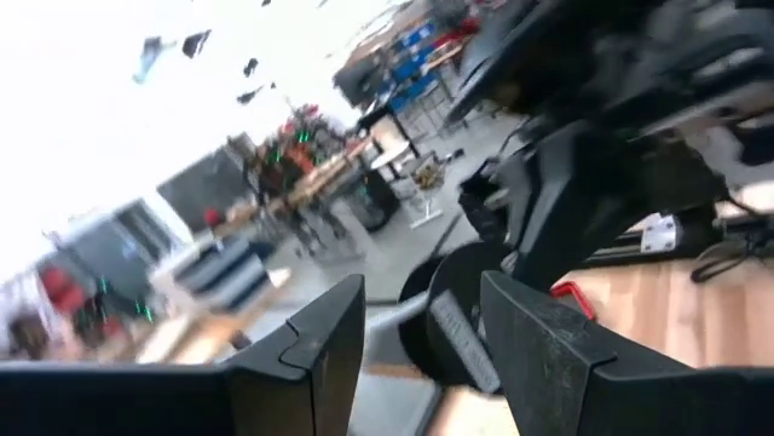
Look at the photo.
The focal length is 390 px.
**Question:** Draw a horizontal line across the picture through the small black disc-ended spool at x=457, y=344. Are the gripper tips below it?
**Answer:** No.

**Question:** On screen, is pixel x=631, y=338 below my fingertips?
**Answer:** Yes.

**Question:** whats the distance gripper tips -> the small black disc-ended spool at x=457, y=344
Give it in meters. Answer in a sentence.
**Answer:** The straight-line distance between the gripper tips and the small black disc-ended spool at x=457, y=344 is 0.059 m.

